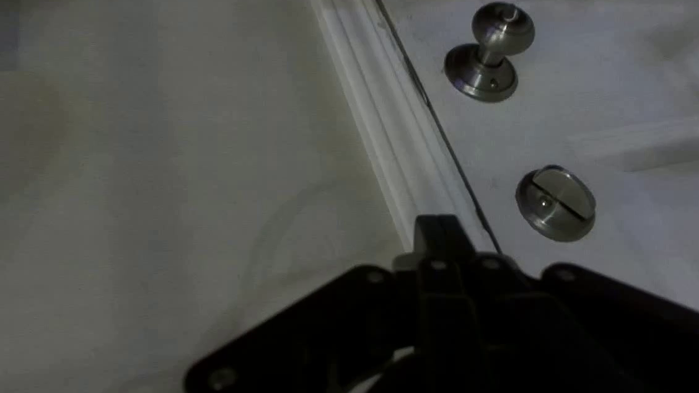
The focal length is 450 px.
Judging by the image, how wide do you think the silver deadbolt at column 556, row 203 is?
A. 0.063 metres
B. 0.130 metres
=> A. 0.063 metres
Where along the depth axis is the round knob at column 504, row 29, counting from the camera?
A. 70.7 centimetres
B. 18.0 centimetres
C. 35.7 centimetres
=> C. 35.7 centimetres
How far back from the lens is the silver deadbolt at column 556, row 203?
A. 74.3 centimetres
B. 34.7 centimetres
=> B. 34.7 centimetres
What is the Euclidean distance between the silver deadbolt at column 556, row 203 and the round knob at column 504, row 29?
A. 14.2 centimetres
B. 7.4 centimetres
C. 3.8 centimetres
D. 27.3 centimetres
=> A. 14.2 centimetres
